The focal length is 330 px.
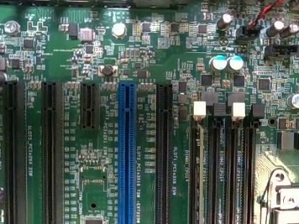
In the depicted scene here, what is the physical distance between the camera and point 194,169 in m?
0.189

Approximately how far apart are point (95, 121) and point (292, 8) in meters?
0.128

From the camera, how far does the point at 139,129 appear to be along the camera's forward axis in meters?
0.190

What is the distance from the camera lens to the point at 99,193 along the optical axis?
0.190m

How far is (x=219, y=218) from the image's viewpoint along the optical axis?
188 millimetres

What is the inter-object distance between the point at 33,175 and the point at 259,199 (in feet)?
0.429

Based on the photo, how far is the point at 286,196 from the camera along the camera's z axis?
0.607ft

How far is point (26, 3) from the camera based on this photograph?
19.1 cm

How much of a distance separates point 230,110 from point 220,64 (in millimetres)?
26

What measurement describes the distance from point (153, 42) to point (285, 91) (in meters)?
0.082

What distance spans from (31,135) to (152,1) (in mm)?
100

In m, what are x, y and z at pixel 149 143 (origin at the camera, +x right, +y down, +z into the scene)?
(0.001, 0.018, 0.190)

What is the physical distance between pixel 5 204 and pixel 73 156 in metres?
0.044

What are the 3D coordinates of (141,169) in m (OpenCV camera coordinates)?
(-0.004, 0.033, 0.190)

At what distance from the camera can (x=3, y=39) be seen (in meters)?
0.190

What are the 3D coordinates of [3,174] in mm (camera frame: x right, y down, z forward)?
(-81, 35, 188)

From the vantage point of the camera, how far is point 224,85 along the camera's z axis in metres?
0.189

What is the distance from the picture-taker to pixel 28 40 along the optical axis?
7.46 inches
